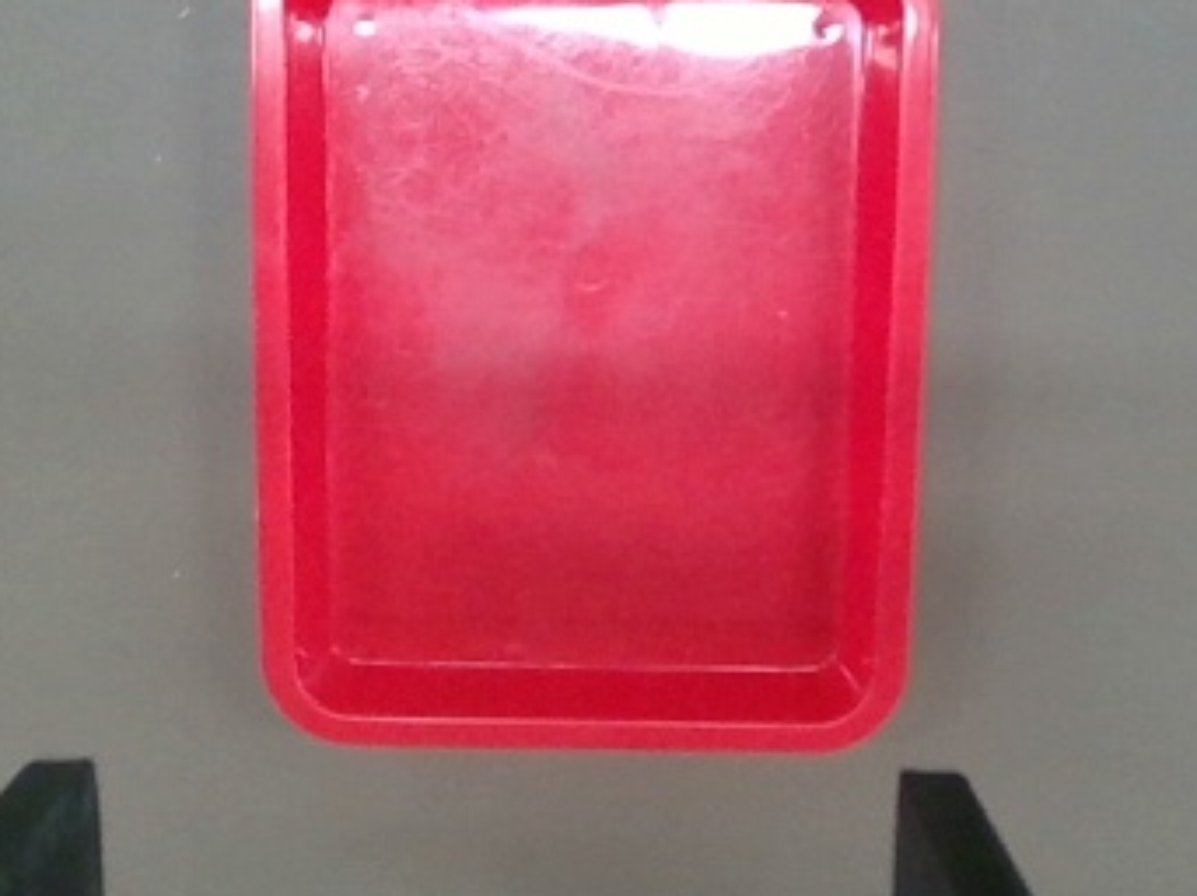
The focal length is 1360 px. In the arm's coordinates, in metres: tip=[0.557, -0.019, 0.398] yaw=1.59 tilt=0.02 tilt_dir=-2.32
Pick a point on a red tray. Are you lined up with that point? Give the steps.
Red tray: at (593, 341)
Going straight down, the gripper lands at: (578, 350)
Offset right in the image: about 0.006 m
Offset up in the image: about 0.004 m
Image right, in the arm's axes = (cos(yaw), sin(yaw)) = (cos(1.59), sin(1.59)) = (-0.019, 1.000)
Image up, in the arm's axes = (-sin(yaw), cos(yaw)) = (-1.000, -0.019)
Move = offset right * image right + offset up * image up = 0.006 * (-0.019, 1.000) + 0.004 * (-1.000, -0.019) = (-0.004, 0.006) m
Target = tip + move = (0.557, -0.019) + (-0.004, 0.006) = (0.553, -0.013) m
Distance to move = sqrt((-0.004)^2 + 0.006^2) = 0.007 m
Lined up (within 0.02 m)? 0.007 < 0.02, so yes
